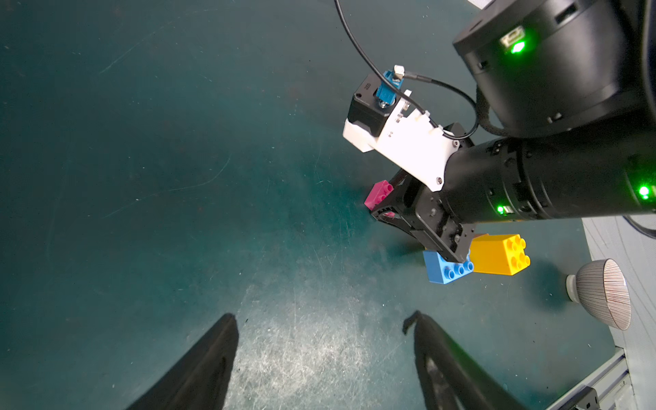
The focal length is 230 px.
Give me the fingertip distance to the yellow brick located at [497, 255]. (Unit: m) 0.216 m
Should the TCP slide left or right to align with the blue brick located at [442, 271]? right
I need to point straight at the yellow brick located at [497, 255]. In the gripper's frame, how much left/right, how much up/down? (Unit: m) right by 0.171 m; down by 0.061 m
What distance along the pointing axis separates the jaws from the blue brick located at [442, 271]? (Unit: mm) 113 mm
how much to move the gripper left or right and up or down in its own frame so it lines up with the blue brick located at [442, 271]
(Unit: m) right by 0.118 m; down by 0.075 m
